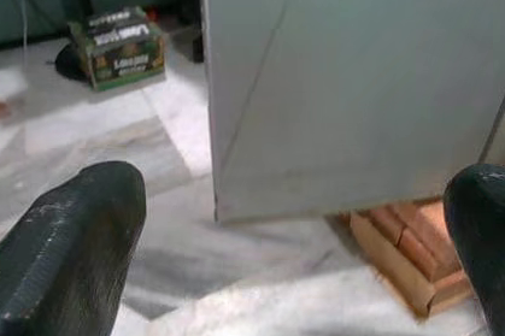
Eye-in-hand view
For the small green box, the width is 0.24 metres.
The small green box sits 1.40 metres from the camera.
